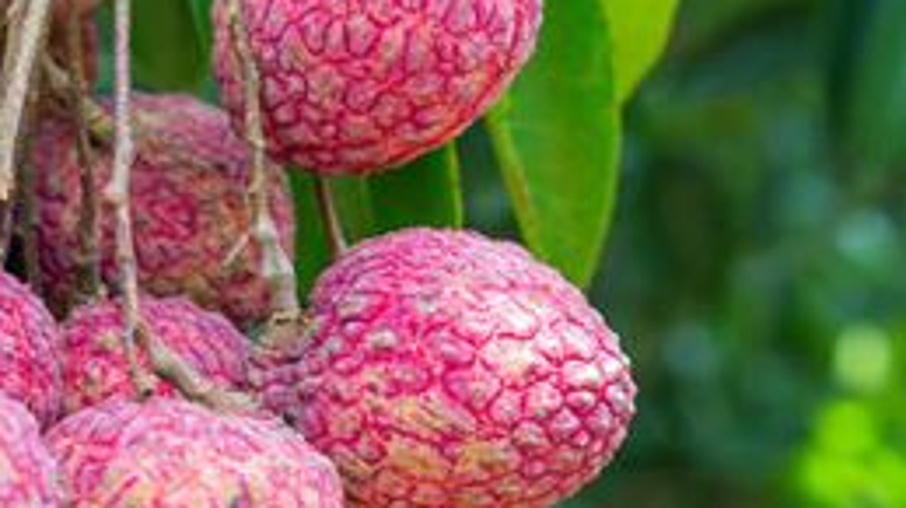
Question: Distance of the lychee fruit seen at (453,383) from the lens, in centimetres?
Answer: The depth of the lychee fruit seen at (453,383) is 27.1 cm.

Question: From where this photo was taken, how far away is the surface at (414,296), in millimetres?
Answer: The z-distance from the camera to the surface at (414,296) is 276 mm.

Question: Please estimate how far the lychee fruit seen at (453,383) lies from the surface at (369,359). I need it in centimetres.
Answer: The 3D distance between the lychee fruit seen at (453,383) and the surface at (369,359) comes to 0.9 cm.

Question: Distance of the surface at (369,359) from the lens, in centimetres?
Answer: The surface at (369,359) is at a depth of 27.5 cm.

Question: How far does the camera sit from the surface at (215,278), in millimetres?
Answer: The surface at (215,278) sits 300 mm from the camera.

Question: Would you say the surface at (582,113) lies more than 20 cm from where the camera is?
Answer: Yes

